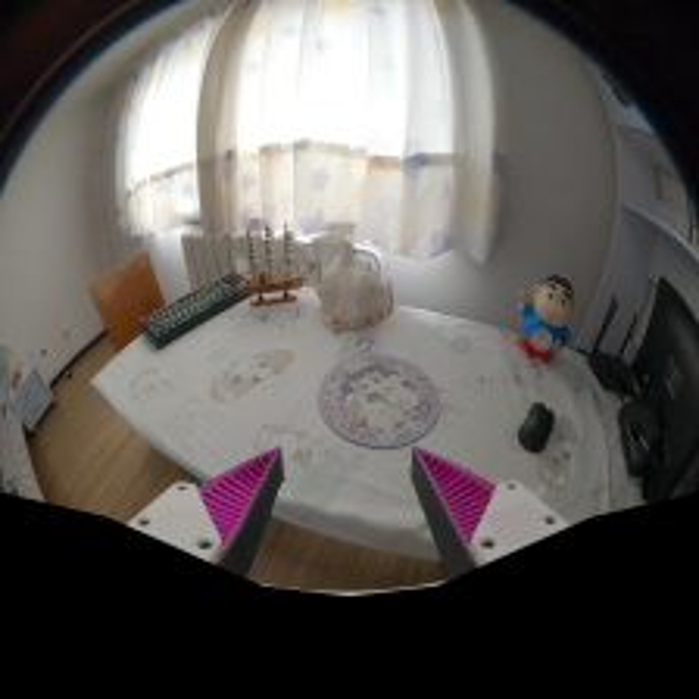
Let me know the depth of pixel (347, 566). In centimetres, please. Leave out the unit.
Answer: 83.8
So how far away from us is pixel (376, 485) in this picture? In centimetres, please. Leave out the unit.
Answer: 36.1
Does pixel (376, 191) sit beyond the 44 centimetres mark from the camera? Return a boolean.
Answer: True
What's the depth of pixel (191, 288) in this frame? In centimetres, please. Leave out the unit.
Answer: 125.2
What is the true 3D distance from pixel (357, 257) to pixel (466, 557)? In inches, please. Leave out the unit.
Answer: 37.8
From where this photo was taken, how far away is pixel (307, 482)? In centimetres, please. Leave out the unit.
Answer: 36.0
